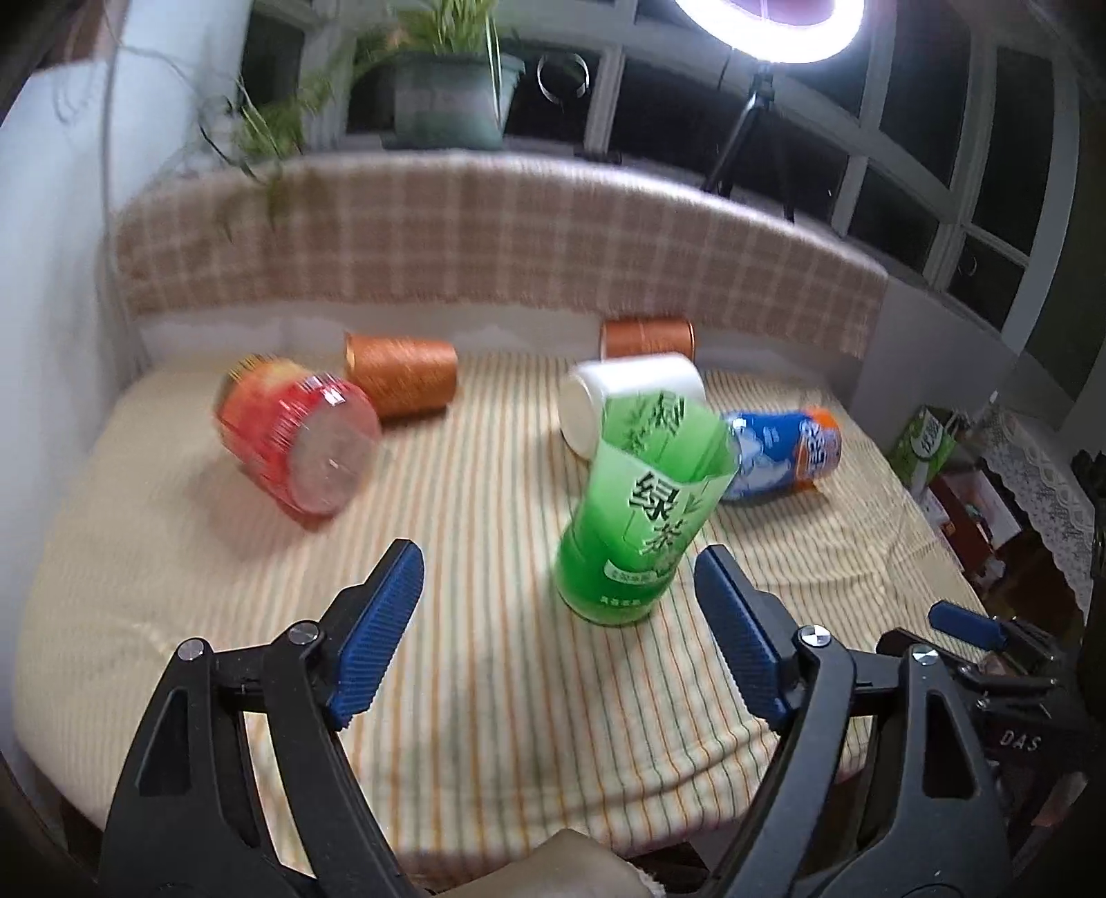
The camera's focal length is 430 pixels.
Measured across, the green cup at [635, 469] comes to 0.052 m.
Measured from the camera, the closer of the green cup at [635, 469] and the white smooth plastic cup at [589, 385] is the green cup.
